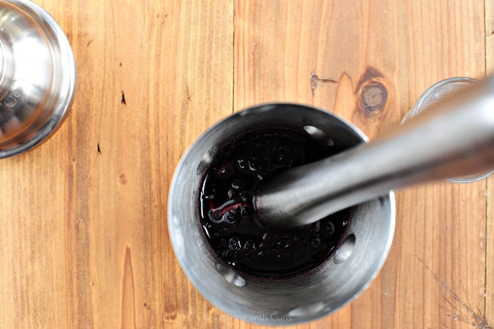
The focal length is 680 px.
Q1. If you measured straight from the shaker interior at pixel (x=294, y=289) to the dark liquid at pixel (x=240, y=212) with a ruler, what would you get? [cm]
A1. about 4.3 cm

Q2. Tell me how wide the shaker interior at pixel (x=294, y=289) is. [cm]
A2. about 8.7 cm

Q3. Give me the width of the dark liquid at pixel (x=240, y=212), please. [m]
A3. about 0.064 m

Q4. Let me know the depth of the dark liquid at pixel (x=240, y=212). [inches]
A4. about 11.8 in

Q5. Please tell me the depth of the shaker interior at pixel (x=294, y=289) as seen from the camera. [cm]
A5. about 28.1 cm

